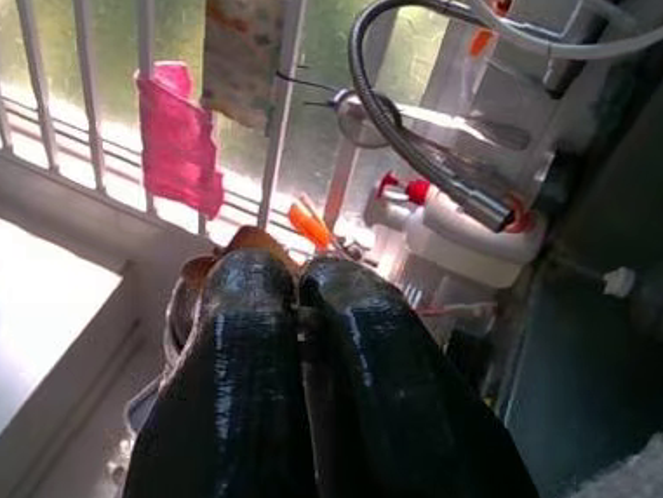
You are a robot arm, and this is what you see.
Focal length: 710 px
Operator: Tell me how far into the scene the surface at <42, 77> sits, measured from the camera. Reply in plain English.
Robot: It's 1.050 metres away.
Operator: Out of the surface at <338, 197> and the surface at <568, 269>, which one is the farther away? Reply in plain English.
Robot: It would be the surface at <338, 197>.
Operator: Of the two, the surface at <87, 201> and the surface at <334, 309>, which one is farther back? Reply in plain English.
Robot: The surface at <87, 201> is further away.
